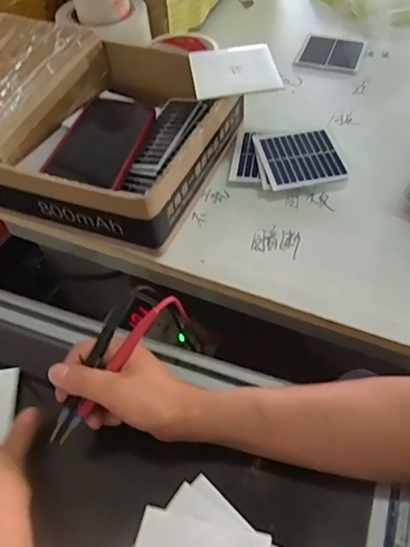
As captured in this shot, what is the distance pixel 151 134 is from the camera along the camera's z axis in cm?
52.8

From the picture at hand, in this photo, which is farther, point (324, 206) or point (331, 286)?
point (324, 206)

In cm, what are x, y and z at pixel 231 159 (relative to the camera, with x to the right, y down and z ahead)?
(3.0, -12.8, 53.1)

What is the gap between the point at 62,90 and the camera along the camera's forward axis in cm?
52.0

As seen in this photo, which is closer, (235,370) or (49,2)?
(235,370)

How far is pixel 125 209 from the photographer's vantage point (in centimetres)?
41.5

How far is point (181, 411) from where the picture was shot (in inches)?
14.55

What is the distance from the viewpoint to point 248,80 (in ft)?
1.604

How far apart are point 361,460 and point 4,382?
1.034 feet

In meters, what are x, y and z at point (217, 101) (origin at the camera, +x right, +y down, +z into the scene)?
(0.013, -0.172, 0.473)

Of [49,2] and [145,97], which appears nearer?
[145,97]

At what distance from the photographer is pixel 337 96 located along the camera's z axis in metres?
0.589

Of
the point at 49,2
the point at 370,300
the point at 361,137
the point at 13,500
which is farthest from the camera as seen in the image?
the point at 49,2

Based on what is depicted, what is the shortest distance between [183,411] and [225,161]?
0.280 m

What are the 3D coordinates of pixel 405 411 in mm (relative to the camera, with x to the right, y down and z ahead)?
(145, 99, 344)

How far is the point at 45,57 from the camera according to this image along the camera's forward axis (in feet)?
1.767

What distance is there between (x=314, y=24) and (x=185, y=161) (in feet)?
1.614

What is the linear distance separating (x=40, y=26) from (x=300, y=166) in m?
0.356

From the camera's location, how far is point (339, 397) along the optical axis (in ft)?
1.187

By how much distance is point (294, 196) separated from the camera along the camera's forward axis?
1.629ft

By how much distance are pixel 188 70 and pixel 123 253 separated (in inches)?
8.96

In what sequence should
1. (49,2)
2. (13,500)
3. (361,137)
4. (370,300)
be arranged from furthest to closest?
1. (49,2)
2. (361,137)
3. (370,300)
4. (13,500)

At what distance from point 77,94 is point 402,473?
525 millimetres
